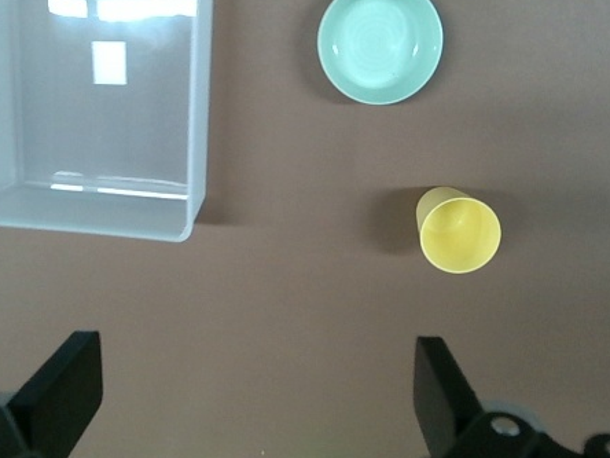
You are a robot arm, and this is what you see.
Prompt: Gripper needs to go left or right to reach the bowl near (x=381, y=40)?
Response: Right, judging by the image.

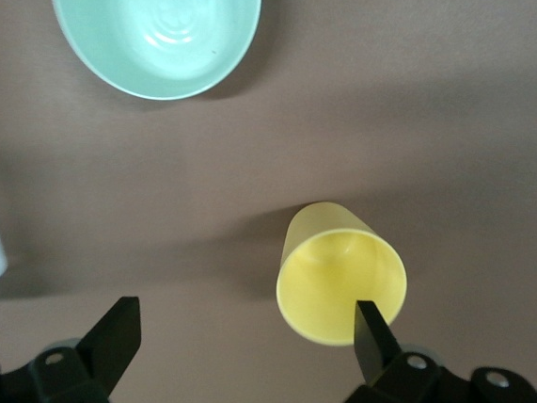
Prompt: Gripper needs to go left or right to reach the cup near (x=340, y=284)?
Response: Right, judging by the image.

